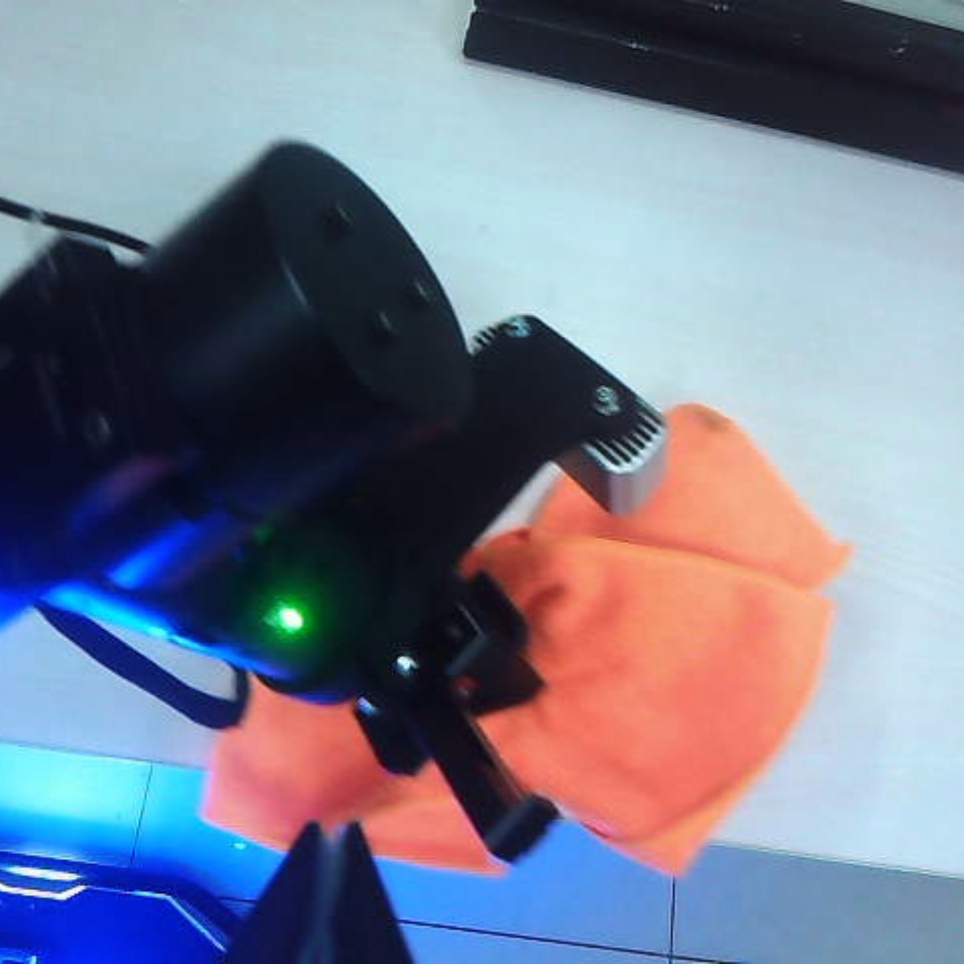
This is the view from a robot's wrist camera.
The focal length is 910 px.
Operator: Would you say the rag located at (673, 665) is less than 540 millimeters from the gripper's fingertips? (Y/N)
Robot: Y
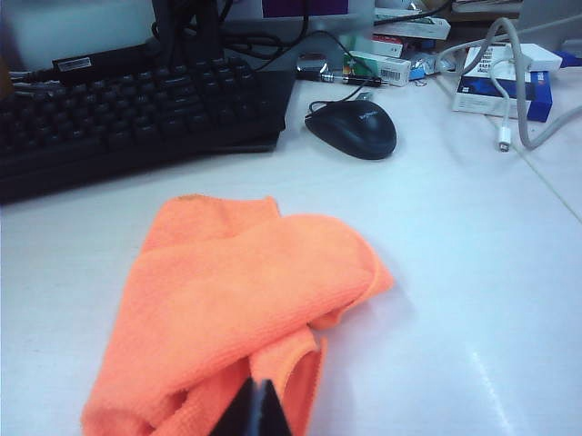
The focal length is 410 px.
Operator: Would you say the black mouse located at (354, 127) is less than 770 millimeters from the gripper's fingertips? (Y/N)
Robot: Y
